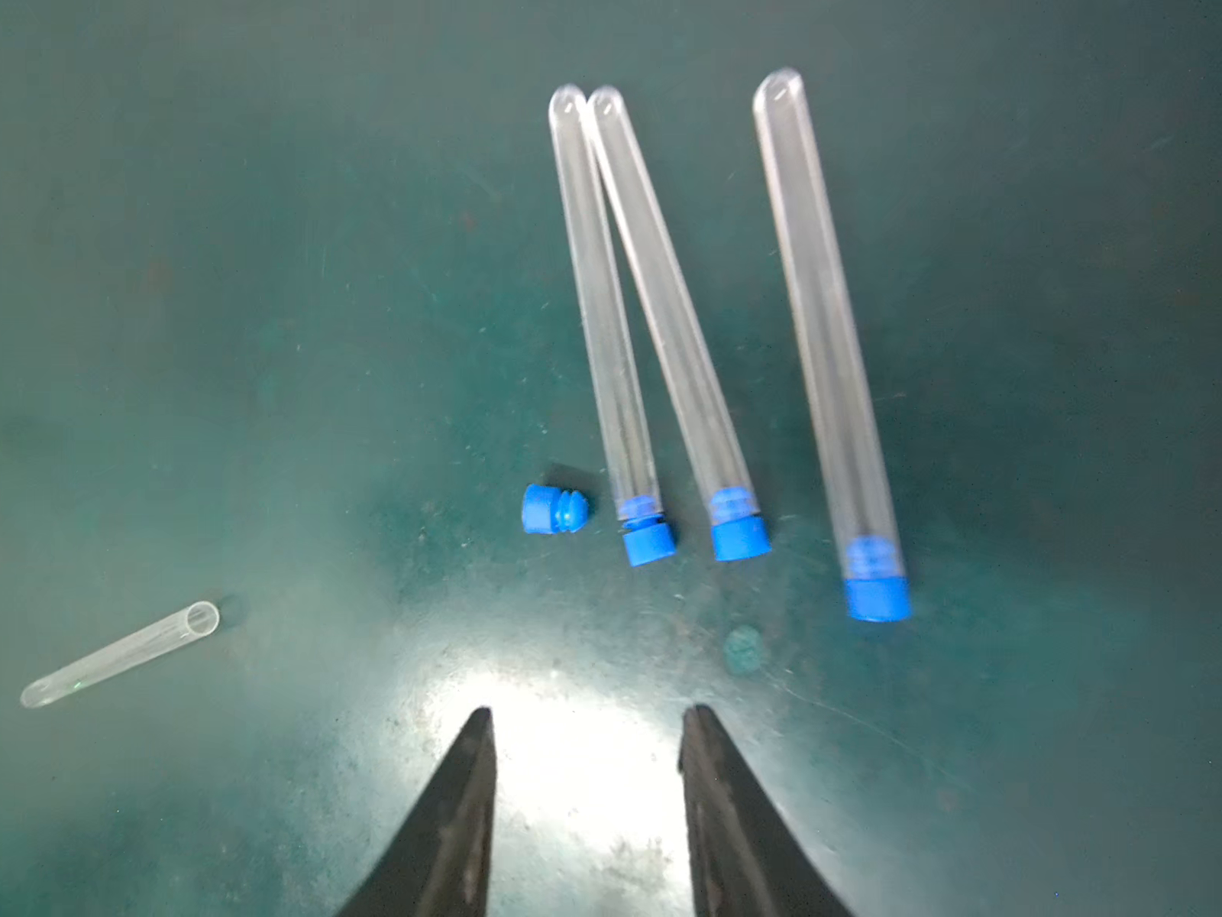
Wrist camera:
**Question:** How far away does the test tube at (851, 463) sit from the point where this was shot?
**Answer:** ~15.8 cm

**Question:** real length of the test tube at (851, 463)?
**Answer:** ~16.5 cm

